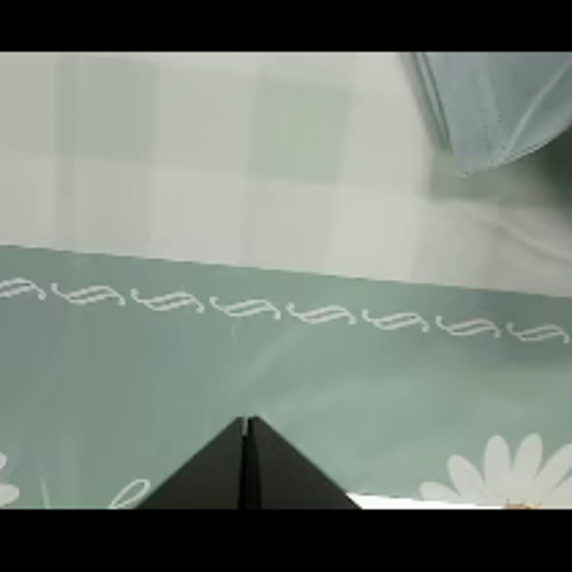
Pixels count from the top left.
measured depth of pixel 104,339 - 0.288 m
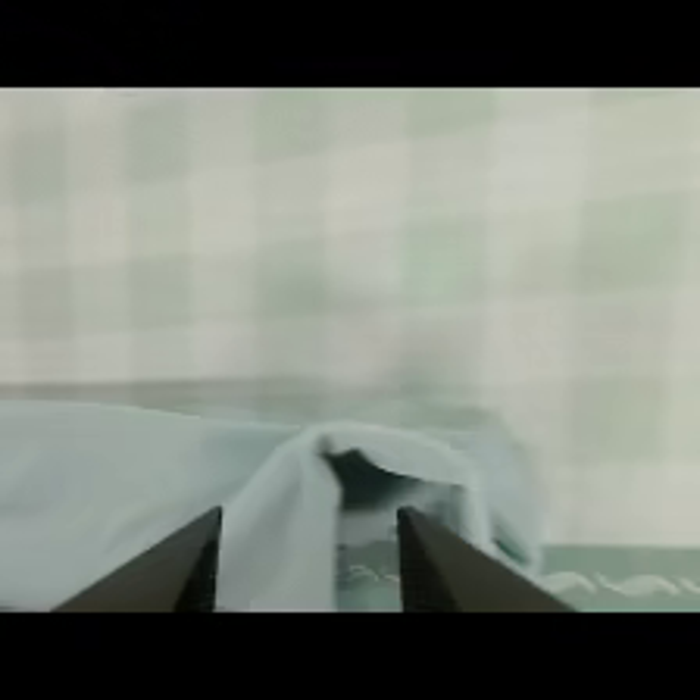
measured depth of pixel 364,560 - 0.369 m
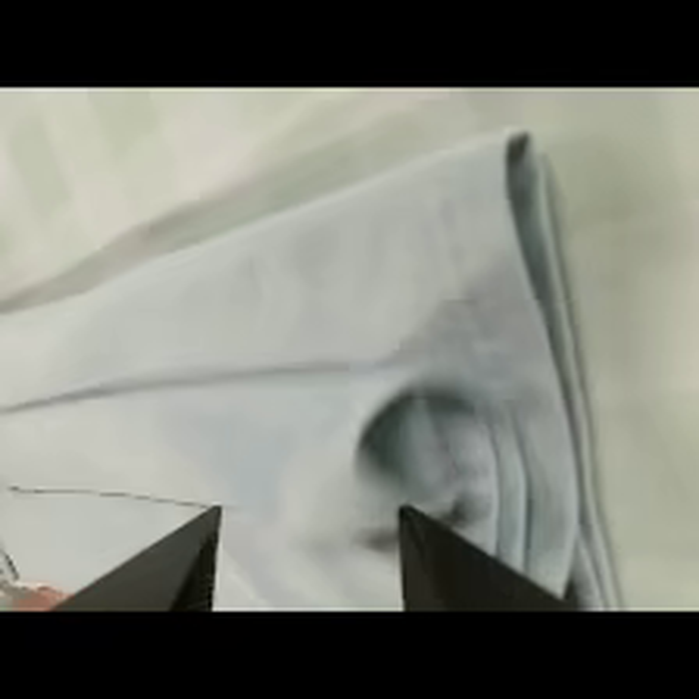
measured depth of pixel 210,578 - 0.180 m
